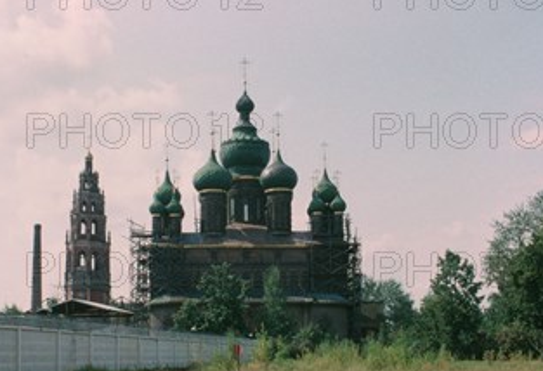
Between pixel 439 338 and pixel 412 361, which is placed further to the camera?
pixel 439 338

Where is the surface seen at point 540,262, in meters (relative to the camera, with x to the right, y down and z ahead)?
(8.16, 2.35, 32.97)

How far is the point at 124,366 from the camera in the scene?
3109 cm

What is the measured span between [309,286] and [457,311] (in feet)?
64.0

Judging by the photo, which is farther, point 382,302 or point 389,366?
point 382,302

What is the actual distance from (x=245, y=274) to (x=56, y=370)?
27.1 metres

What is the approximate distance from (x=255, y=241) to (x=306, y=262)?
9.25 feet

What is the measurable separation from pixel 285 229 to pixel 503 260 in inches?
668

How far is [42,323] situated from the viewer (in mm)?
24072

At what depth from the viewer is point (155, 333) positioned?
34901 millimetres

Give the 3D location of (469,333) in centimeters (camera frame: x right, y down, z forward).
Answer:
(623, 469, 3409)

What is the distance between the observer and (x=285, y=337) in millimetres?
44769

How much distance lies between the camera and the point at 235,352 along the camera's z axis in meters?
21.9

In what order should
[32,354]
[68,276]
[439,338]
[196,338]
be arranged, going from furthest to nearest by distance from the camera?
[68,276] → [196,338] → [439,338] → [32,354]

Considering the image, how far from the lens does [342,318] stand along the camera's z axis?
53.3 metres

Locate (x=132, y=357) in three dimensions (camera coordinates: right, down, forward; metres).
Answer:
(-4.24, 5.28, 32.21)

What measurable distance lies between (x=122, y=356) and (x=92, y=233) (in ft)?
53.2

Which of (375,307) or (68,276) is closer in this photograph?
(68,276)

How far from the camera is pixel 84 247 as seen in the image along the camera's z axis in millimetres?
47328

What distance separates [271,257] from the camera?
2069 inches

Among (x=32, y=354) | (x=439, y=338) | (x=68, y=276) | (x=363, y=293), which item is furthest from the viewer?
(x=363, y=293)

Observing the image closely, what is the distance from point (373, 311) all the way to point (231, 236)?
432 inches

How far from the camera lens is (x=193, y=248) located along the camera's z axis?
52.0 meters
